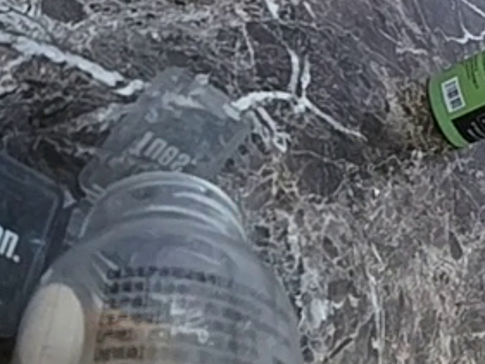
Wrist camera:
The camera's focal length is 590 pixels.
Looking at this photo, is the spot at [137, 306] or the spot at [271, 91] farther from where the picture was taken? Answer: The spot at [271, 91]
What's the range from the camera to the spot at [271, 351]? Use inches. A rough figure will do. Answer: About 3 inches
Between the spot at [292, 164] and the spot at [271, 351], how far is it? Use inches. A rough figure will do. Answer: About 6 inches
